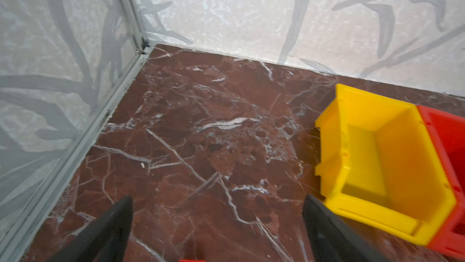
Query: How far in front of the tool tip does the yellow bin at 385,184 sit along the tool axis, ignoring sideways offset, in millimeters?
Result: In the pointing direction, the distance still to close between the jaws and the yellow bin at 385,184 is 128 millimeters.
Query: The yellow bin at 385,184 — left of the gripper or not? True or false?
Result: False
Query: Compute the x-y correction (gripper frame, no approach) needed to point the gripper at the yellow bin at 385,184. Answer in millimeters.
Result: The alignment correction needed for the yellow bin at 385,184 in the gripper frame is 268 millimeters to the right and 136 millimeters down.
